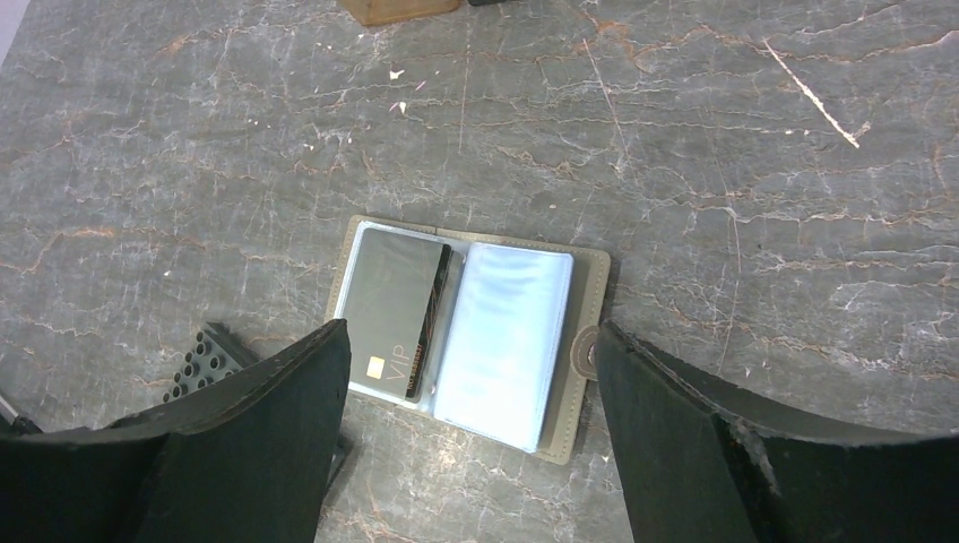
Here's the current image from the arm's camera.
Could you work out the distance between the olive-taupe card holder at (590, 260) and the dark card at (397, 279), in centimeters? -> Straight line: 10.5 cm.
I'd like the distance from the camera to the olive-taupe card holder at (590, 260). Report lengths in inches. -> I'd estimate 9.8 in.
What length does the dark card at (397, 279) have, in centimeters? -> Roughly 8.4 cm at its longest.
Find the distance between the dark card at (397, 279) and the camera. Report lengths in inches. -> 10.7 in, roughly.
